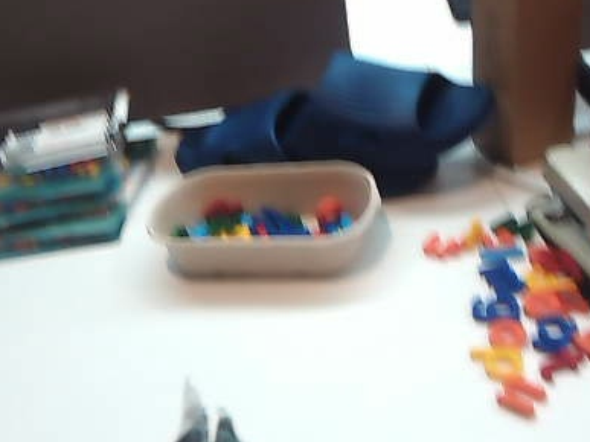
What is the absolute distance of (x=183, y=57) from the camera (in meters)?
0.761

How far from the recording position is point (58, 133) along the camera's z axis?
27.49 inches

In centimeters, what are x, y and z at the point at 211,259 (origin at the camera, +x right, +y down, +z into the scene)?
(-6.7, 3.1, 55.7)

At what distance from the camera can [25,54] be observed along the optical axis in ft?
2.456

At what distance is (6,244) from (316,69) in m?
0.376

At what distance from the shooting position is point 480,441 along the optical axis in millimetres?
414

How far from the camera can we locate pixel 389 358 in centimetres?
47.5

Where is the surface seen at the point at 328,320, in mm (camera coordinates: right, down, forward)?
(24, 72, 515)

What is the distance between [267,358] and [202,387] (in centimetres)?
4.9

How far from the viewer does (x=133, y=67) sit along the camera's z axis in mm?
765

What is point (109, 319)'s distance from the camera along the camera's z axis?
555 mm

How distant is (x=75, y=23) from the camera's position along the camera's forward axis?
0.731 m

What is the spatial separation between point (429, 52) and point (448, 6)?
7.23 inches

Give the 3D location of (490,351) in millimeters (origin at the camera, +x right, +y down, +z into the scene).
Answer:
(126, 83, 463)

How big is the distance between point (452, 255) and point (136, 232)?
0.291m

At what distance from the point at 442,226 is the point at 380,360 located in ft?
0.515

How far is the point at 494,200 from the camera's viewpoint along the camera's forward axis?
60.8 cm

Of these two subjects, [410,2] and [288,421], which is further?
[410,2]

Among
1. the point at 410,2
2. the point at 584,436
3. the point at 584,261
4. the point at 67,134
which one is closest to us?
the point at 584,436

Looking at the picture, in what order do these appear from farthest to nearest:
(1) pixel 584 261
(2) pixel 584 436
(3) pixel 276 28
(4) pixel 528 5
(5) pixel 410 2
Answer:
(5) pixel 410 2 > (3) pixel 276 28 > (4) pixel 528 5 > (1) pixel 584 261 > (2) pixel 584 436

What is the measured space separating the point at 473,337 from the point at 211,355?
0.182 m

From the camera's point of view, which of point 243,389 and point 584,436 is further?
point 243,389

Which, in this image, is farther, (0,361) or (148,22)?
(148,22)
